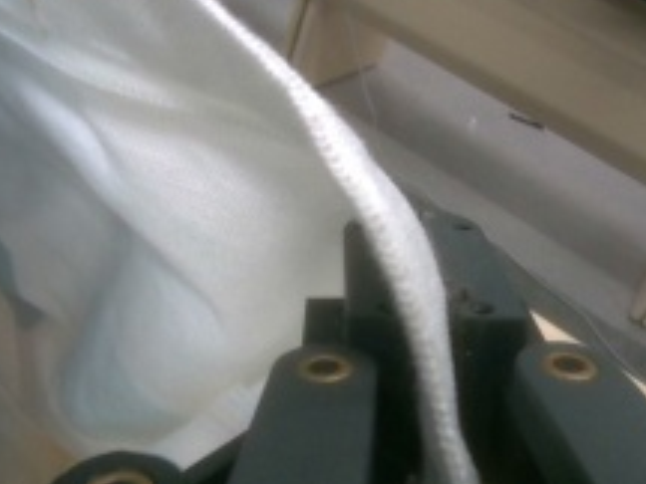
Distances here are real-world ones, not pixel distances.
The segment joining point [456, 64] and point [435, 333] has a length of 1.67 meters.
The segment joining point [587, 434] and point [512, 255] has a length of 1.75 meters.
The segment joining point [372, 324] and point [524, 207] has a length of 1.97 meters.
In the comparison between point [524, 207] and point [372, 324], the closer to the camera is point [372, 324].
